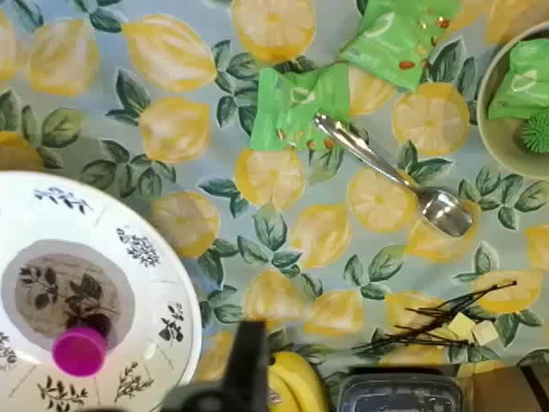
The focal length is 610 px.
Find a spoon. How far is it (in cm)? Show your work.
Pixel: (388, 170)
Edge pixels: (321, 113), (467, 230)
Size in pixels = √((467 − 321)² + (230 − 113)²) = 187 px
True size ≈ 20.0 cm
Depth = focal length × true size ÷ size in pixels = 610 × 20.0 ÷ 187 = 65.2 cm
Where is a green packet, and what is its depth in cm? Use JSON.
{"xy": [302, 102], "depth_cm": 60.1}
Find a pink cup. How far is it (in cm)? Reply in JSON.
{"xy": [80, 351], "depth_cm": 69.5}
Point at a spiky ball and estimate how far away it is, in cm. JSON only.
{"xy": [541, 132], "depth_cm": 60.5}
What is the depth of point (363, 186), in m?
0.664
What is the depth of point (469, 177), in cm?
66.1
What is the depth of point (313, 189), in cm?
66.4
